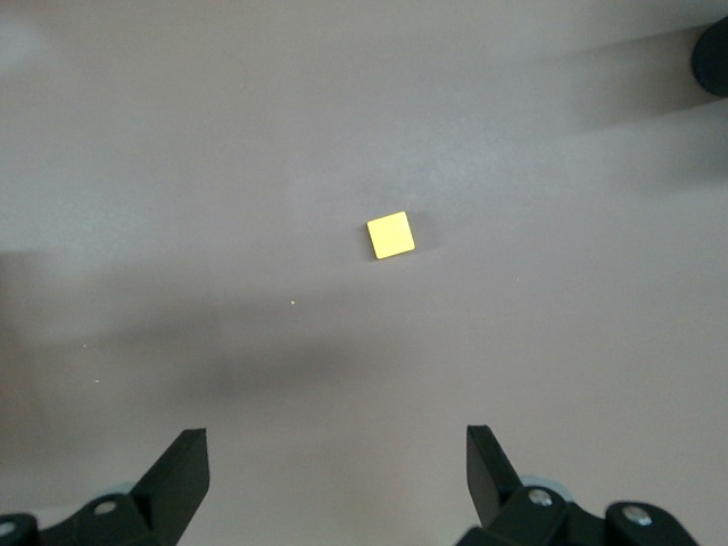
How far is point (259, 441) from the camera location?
640 mm

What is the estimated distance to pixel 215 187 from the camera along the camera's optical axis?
59.7 centimetres

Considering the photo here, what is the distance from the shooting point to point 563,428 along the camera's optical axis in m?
0.620

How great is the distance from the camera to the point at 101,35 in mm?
578

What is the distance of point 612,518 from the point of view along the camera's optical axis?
97 millimetres

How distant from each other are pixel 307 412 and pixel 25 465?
0.439 m

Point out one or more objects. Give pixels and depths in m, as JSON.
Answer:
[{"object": "block", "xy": [390, 237], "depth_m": 0.563}]

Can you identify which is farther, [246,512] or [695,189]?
[246,512]

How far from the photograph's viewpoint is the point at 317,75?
0.574 meters

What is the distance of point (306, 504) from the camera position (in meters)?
0.649

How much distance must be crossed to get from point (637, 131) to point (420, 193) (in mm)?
292

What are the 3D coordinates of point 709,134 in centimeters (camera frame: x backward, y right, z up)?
(-56.4, 44.3, 18.1)

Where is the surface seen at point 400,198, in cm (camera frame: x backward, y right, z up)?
(-59.0, 4.6, 10.2)

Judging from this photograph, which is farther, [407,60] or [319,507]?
[319,507]

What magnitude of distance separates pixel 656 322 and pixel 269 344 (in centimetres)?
53.6

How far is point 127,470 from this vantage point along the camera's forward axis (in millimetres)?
653

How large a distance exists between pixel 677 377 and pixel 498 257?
0.991 ft
